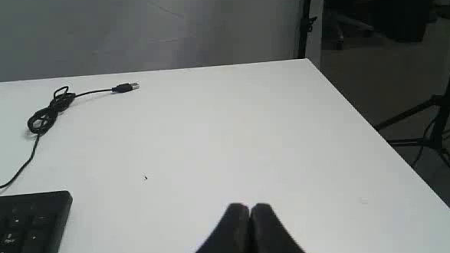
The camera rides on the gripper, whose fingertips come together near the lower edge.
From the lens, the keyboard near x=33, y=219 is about 33cm away.
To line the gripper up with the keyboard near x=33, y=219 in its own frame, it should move 18cm to the left and 10cm down.
